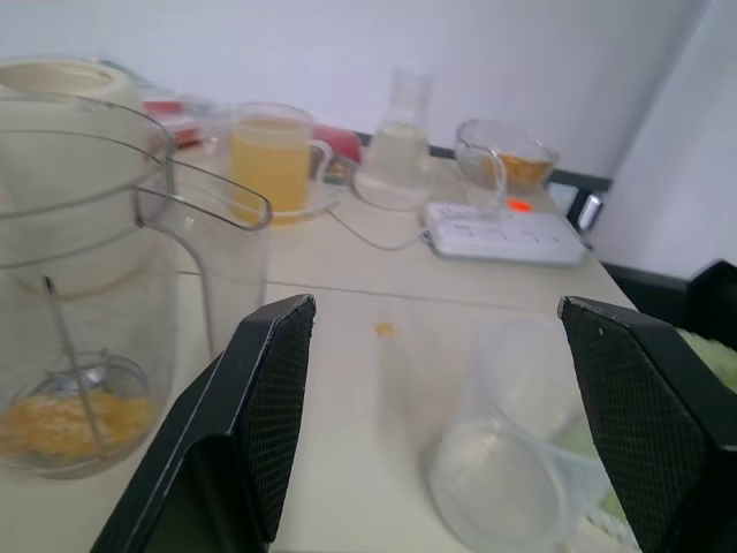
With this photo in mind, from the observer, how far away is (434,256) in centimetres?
50.6

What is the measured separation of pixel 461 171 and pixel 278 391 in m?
0.641

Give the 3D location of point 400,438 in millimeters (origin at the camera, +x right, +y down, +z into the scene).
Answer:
(25, 108, 305)

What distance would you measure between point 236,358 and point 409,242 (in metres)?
0.452

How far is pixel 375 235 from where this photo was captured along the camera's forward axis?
514 millimetres

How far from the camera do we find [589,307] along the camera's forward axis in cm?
8.7

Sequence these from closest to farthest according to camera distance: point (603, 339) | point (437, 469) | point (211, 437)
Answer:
point (211, 437)
point (603, 339)
point (437, 469)

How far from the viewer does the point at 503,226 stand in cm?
55.5

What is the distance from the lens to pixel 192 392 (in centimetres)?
6.3

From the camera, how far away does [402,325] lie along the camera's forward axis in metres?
0.401

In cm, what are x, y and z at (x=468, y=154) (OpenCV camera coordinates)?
(14.9, -17.5, 64.6)

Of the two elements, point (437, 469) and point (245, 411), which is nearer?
point (245, 411)

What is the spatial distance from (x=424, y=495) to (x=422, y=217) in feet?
1.167

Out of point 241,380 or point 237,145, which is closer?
point 241,380

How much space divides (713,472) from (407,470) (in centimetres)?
25.0

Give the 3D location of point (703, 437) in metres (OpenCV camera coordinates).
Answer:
(0.043, 0.020, 0.057)

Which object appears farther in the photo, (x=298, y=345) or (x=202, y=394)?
(x=298, y=345)

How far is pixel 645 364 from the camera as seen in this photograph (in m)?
0.069

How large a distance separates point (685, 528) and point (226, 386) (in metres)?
0.065

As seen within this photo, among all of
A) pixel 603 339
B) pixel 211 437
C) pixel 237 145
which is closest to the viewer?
pixel 211 437

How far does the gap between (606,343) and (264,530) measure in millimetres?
65

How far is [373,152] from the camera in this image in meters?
0.549

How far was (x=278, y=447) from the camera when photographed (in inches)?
2.83
